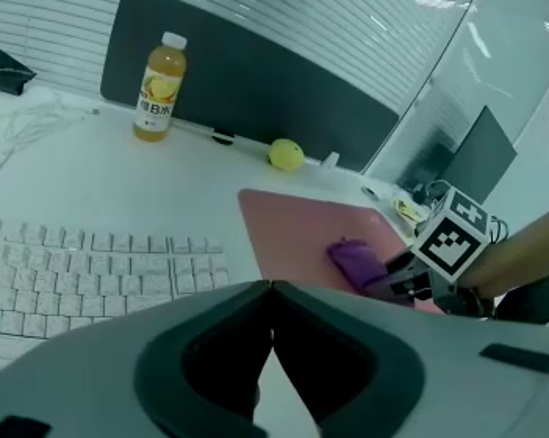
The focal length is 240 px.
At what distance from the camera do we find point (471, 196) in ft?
3.115

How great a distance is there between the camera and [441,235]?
0.237 m

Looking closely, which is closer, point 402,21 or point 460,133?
point 402,21

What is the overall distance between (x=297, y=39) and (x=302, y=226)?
42.0cm

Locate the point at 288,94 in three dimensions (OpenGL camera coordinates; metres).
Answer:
(0.034, 0.290, -0.500)

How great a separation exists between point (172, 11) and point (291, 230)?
45.8 cm

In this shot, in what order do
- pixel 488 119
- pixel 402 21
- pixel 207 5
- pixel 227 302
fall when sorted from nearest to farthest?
pixel 227 302 → pixel 207 5 → pixel 402 21 → pixel 488 119

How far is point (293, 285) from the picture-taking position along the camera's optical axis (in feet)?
0.358

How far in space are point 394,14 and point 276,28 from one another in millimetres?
342

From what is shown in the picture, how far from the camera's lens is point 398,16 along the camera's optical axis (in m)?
0.439

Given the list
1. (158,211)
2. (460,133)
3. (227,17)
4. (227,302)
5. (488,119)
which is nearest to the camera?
(227,302)

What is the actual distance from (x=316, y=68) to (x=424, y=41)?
0.404m

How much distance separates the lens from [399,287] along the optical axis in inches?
12.03

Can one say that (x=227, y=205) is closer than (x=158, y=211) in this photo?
No

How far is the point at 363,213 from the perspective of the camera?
0.599 meters

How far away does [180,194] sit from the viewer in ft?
1.147

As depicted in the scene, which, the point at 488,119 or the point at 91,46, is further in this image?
the point at 488,119

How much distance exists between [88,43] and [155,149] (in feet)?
0.893

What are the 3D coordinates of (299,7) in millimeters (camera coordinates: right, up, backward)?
(58, 455, -381)

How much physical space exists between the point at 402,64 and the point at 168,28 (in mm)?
644

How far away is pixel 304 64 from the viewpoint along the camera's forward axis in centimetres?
44.9

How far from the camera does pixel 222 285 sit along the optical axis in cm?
25.1

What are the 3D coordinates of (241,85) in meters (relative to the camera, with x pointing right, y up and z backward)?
(-0.072, 0.288, -0.453)
